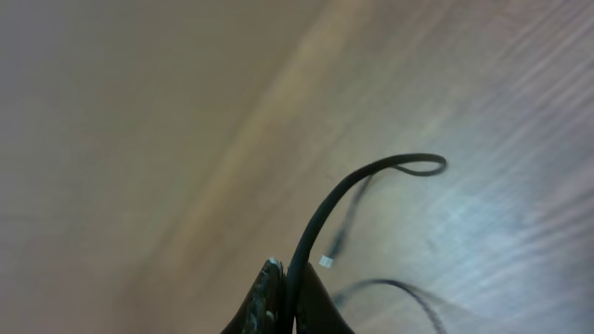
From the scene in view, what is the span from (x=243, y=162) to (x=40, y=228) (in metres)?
0.356

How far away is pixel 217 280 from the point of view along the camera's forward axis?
556 mm

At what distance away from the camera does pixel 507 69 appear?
0.960ft

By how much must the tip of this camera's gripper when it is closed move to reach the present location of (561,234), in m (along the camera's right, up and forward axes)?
(0.229, -0.024, 0.160)

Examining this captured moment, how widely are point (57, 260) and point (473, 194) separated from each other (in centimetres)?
71.0

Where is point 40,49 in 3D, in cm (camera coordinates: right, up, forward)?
(-27.6, 12.6, 32.5)

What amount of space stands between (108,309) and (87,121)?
639 millimetres

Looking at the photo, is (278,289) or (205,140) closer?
(278,289)

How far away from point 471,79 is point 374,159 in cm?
13.5

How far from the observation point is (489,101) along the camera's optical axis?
11.81 inches

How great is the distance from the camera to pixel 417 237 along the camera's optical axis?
333 millimetres

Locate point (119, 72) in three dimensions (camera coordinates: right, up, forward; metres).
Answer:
(-0.224, 0.119, 0.383)

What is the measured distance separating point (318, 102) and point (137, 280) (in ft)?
2.190

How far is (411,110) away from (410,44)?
8.3 cm

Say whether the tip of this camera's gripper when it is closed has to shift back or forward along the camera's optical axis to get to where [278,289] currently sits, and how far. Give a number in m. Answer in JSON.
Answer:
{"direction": "back", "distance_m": 0.021}

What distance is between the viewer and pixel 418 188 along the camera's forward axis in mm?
337

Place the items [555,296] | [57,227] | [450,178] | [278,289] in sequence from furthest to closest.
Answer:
[57,227] → [450,178] → [555,296] → [278,289]

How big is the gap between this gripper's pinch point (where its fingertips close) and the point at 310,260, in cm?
34.4

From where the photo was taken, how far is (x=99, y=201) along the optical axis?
0.522 metres

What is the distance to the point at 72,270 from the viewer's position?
2.032 ft

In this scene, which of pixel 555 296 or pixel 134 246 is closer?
pixel 555 296

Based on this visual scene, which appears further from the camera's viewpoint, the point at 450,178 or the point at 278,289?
the point at 450,178

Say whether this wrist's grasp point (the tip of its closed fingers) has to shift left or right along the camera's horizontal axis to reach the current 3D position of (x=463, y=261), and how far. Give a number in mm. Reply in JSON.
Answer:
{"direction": "right", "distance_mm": 171}

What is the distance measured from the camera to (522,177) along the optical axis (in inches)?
10.89

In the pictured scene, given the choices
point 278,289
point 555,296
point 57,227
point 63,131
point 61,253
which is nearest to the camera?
point 278,289

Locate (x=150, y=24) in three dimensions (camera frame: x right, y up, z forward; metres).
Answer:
(-0.172, 0.169, 0.359)

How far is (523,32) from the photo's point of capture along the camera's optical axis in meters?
0.287
